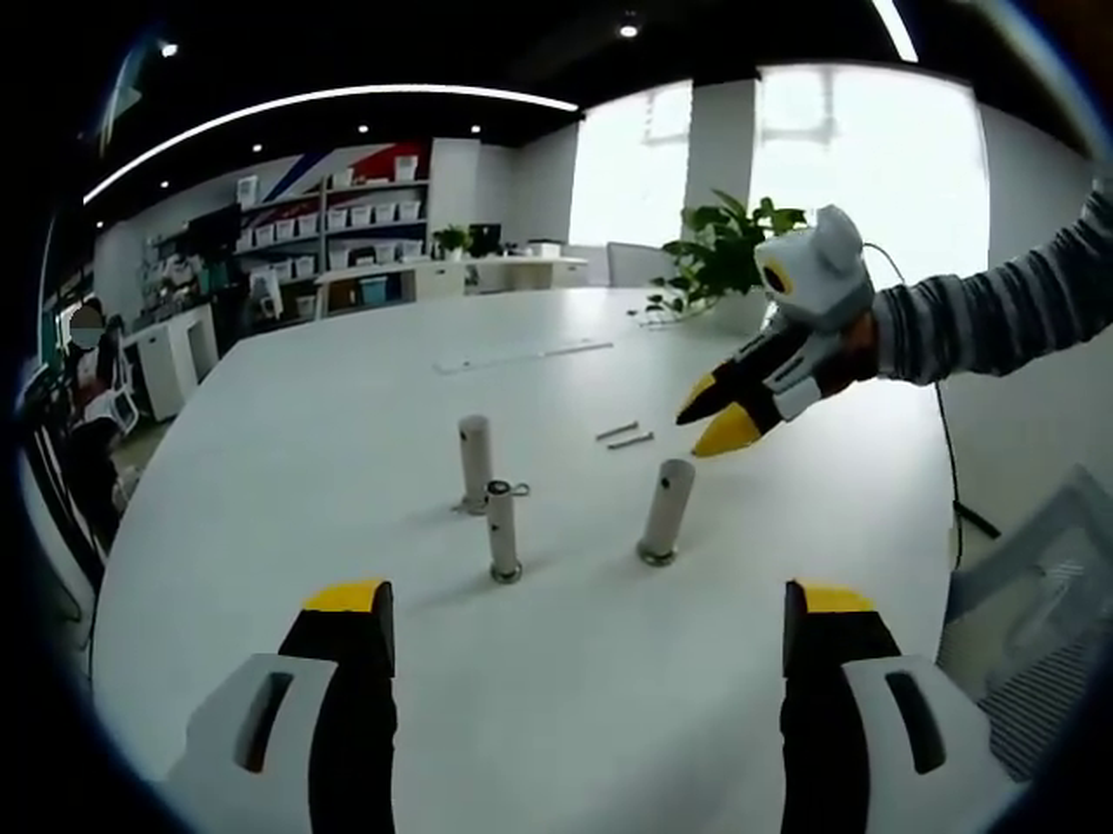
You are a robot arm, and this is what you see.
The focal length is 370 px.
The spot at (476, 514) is zero centimetres above the table.
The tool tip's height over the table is six centimetres.
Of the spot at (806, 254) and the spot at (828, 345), the spot at (806, 254) is higher.
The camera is seventeen centimetres above the table.
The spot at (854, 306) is sixteen centimetres above the table.
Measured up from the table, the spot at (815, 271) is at eighteen centimetres.
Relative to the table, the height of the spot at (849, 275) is eighteen centimetres.
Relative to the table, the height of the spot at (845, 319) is fifteen centimetres.
